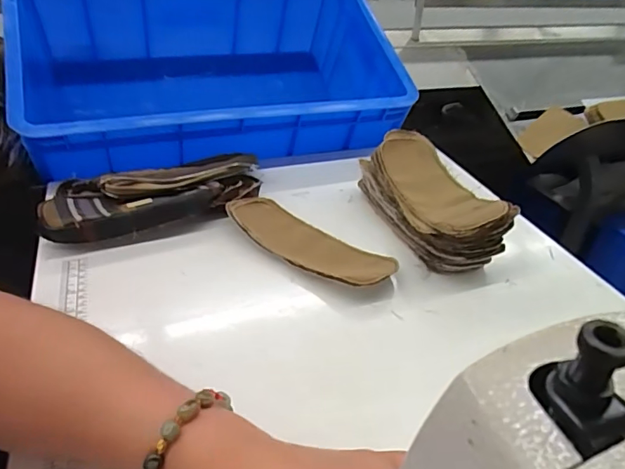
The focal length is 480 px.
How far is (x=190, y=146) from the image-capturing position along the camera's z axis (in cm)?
63.4

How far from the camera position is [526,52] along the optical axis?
1150 mm

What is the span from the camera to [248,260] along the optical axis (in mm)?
490

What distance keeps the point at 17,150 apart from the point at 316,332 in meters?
0.42

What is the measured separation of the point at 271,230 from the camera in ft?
1.73

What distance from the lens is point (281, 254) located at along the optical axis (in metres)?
0.49

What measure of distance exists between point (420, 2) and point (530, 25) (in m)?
0.33

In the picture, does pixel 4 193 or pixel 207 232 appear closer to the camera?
pixel 207 232

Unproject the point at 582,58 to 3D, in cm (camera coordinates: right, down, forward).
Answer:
(66.7, -43.6, 120.5)

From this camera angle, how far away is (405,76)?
28.12 inches

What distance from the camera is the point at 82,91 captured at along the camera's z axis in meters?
0.83

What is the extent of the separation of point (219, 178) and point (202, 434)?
0.36 m

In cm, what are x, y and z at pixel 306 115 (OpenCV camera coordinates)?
(-0.8, -16.0, 65.6)

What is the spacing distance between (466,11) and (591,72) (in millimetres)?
361

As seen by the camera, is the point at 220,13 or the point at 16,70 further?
the point at 220,13

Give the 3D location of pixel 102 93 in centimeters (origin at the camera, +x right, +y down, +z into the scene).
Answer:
(-36.1, -24.2, 83.9)

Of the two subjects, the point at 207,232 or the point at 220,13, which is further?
the point at 220,13

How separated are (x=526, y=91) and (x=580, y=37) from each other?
0.27m

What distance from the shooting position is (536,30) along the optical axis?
1.18 m

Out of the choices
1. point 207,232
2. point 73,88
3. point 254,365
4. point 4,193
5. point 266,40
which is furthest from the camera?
point 266,40

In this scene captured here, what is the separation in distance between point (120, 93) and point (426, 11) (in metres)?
0.68

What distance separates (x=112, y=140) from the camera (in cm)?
58.5

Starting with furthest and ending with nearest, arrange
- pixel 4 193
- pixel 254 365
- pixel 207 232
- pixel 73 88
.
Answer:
pixel 73 88
pixel 4 193
pixel 207 232
pixel 254 365
